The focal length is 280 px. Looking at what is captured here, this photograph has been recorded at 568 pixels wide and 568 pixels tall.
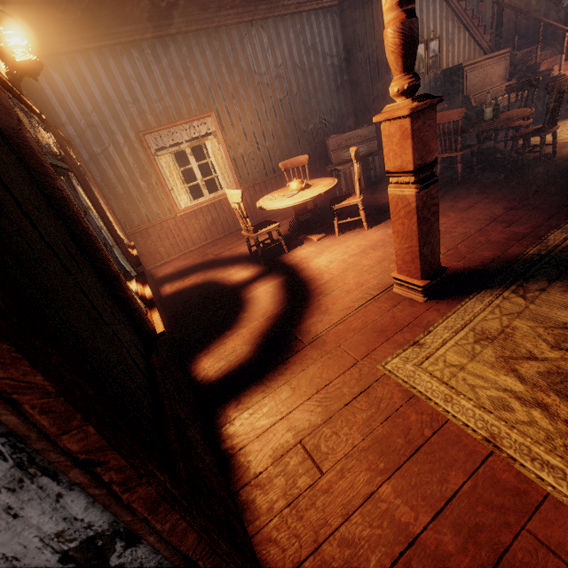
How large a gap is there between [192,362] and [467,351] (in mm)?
2469

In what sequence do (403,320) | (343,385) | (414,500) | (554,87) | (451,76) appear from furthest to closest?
1. (451,76)
2. (554,87)
3. (403,320)
4. (343,385)
5. (414,500)

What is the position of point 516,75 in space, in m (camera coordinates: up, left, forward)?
(5.59, -6.24, 7.63)

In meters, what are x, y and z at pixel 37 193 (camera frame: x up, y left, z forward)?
(0.41, 1.13, 1.31)

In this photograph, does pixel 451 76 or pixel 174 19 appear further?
pixel 451 76

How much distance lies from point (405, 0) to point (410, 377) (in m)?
2.48

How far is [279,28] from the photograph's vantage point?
6.07 meters

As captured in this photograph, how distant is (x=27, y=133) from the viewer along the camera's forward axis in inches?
53.1

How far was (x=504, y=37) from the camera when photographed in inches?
331

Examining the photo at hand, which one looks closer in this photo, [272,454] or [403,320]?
[272,454]

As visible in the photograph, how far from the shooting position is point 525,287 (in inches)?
96.0

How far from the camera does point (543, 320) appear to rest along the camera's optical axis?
6.91 ft

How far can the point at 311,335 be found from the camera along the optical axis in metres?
2.75

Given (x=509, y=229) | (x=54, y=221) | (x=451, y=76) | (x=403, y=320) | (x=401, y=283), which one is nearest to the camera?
(x=54, y=221)

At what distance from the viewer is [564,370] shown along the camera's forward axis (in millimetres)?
1761

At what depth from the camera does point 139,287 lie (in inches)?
104

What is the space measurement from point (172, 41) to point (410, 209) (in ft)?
18.8

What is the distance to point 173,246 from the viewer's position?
6.25 metres

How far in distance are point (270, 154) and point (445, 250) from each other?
487 cm

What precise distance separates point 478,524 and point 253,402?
4.93 feet

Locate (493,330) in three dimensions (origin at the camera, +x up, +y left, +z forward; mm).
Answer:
(-355, -1599, 2164)

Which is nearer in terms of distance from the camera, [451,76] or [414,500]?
[414,500]

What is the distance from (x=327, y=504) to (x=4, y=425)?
1.64m
